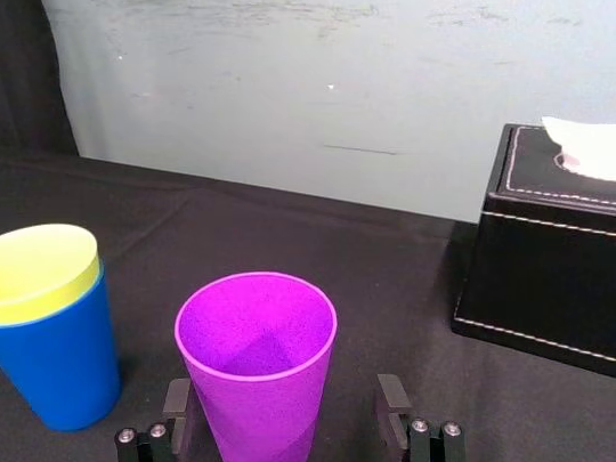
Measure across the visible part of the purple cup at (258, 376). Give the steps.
Actual span ≈ 5.4 cm
Edges: (184, 361), (322, 390)
Span in pixels = √((322 − 184)² + (390 − 361)²) = 141 px
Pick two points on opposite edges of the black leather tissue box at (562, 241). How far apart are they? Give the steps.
Actual span ≈ 10.2 cm
Edges: (532, 353), (580, 175)
Span in pixels = √((580 − 532)² + (353 − 175)²) = 184 px
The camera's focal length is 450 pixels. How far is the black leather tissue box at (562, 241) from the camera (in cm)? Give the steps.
Depth = focal length × actual span ÷ span in pixels = 450 × 10.2 ÷ 184 = 24.9 cm
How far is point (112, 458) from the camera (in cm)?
22.0
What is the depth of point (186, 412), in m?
0.16
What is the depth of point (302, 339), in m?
0.21
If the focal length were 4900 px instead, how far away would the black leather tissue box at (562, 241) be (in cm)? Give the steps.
Depth = focal length × actual span ÷ span in pixels = 4900 × 10.2 ÷ 184 = 271.6 cm
